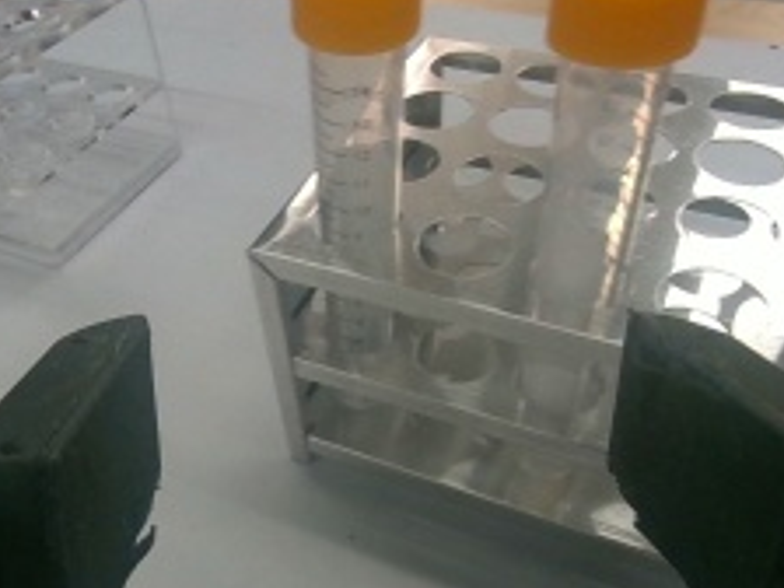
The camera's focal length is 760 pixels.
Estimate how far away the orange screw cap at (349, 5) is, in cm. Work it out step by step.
Physical size: about 1.9 cm
Opposite edges: (292, 5), (418, 5)
Apparent size = 418 - 292 = 126 px
Depth = focal length * physical size / apparent size = 760 * 1.9 / 126 = 11.5 cm
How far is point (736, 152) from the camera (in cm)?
16.4
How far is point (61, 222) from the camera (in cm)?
28.5
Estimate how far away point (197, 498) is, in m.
0.202
